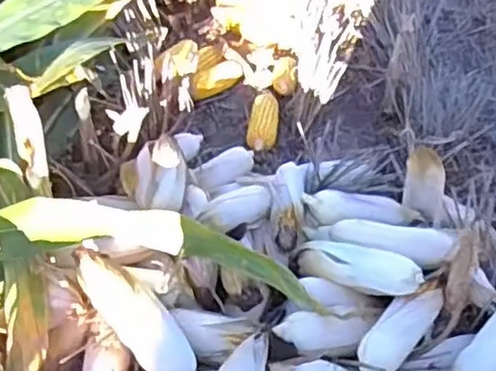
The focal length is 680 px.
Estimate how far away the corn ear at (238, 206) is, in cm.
106.2
